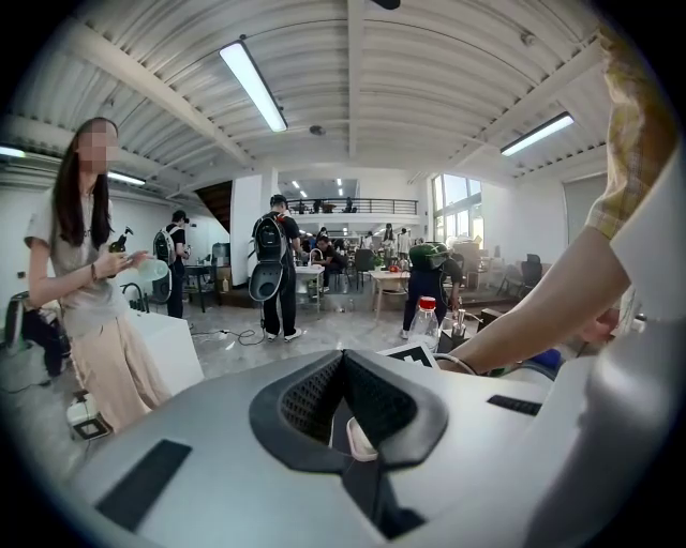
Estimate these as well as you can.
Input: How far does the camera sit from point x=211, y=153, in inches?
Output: 88.2
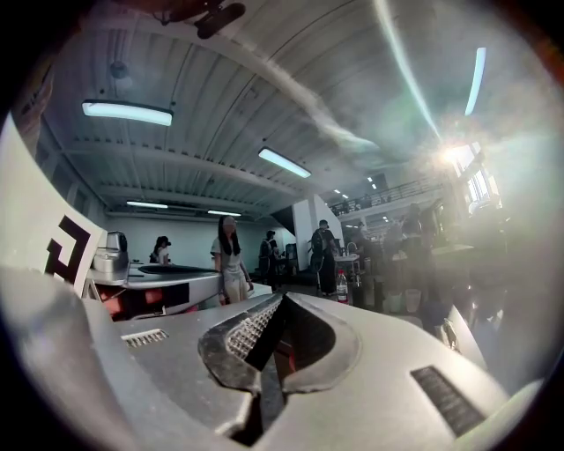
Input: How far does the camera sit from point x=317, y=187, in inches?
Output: 158.1
